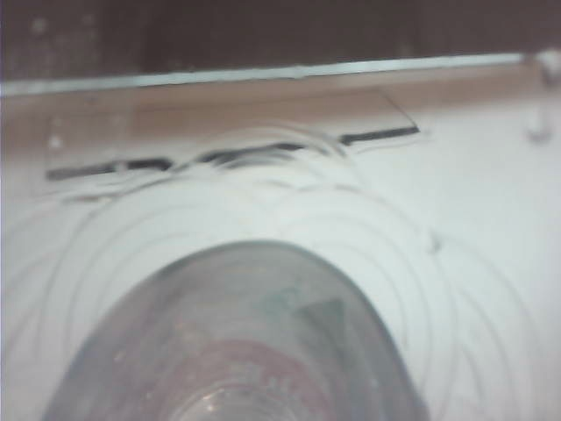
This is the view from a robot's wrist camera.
Question: Estimate the distance that separates the spot at pixel (507, 324) and the spot at pixel (168, 196). Use mm.
Answer: 270 mm

Question: Tell me the distance from the viewpoint to the spot at pixel (507, 324). Use mm.
Answer: 276 mm

Question: Length of the straight line joining the spot at pixel (495, 161) and the spot at pixel (549, 92) (mm)?
Answer: 245 mm

Question: In this image, which is closer: the spot at pixel (168, 196) or the spot at pixel (549, 92)?
Answer: the spot at pixel (168, 196)

Question: Any idea how far the spot at pixel (271, 93) is from the spot at pixel (484, 57) (mm)?
Answer: 329 mm

Question: Camera distance of the spot at pixel (83, 141) (mm)?
Answer: 364 mm

